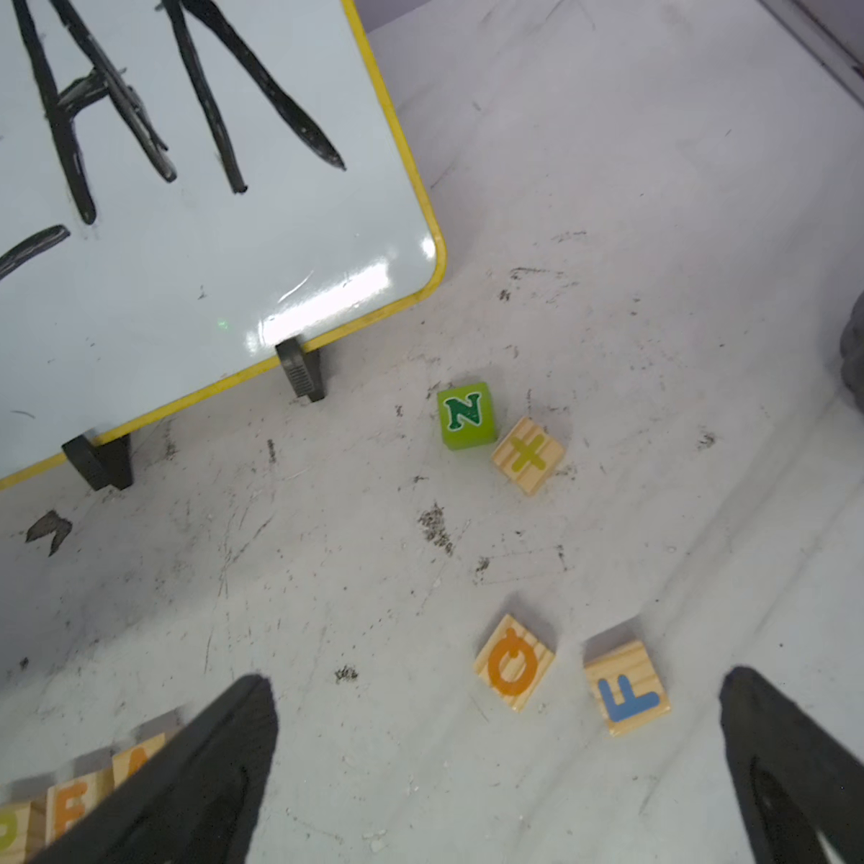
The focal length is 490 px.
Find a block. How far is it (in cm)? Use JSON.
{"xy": [516, 658], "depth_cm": 23.3}
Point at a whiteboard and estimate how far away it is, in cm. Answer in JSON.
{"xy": [151, 295], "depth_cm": 27.4}
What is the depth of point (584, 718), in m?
0.23
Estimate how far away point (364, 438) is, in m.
0.30
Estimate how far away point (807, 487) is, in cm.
25.0
